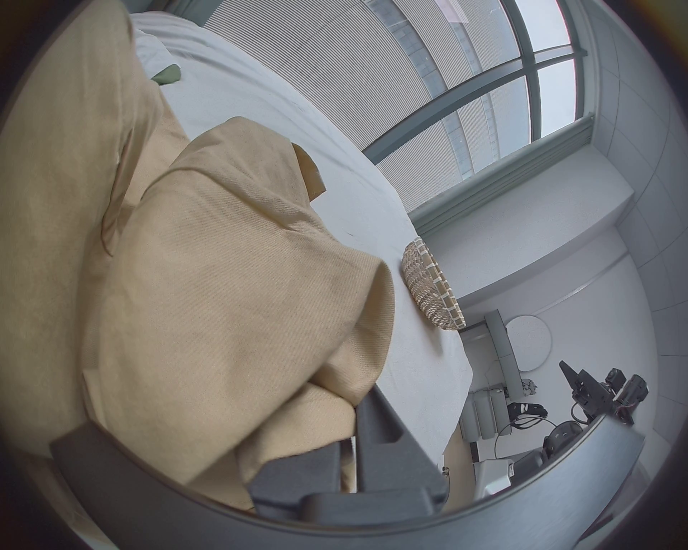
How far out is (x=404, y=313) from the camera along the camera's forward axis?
0.353 meters

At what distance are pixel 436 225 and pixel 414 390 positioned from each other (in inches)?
70.91

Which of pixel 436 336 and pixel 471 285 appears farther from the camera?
pixel 471 285

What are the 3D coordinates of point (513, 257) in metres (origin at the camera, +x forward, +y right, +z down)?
(1.332, 1.566, -0.159)

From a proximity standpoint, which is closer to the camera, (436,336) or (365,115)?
(436,336)

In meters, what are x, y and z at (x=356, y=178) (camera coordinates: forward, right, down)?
(0.558, 0.043, -0.312)

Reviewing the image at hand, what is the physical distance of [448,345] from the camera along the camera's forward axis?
21.18 inches

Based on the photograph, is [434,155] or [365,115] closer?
[365,115]

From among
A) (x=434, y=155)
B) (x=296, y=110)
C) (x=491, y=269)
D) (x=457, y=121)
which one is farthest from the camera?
(x=491, y=269)

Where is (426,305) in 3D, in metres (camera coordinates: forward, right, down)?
(0.398, 0.190, 0.068)

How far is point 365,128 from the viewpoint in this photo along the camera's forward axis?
1073 mm

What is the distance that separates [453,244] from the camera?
1695 mm

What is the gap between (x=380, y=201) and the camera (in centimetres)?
67.1

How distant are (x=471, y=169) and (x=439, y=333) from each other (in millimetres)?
1644

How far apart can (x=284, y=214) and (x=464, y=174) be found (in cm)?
191.6

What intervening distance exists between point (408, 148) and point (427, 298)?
1.275 m

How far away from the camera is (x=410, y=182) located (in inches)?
56.18

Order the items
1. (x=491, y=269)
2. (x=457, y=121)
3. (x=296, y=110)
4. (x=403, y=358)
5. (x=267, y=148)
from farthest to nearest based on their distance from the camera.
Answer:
1. (x=491, y=269)
2. (x=457, y=121)
3. (x=296, y=110)
4. (x=403, y=358)
5. (x=267, y=148)

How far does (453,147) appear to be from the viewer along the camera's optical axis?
1151mm

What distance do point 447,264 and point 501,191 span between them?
952mm

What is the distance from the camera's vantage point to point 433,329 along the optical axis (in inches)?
18.06

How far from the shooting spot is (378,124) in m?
1.059

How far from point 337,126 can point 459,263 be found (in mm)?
1586
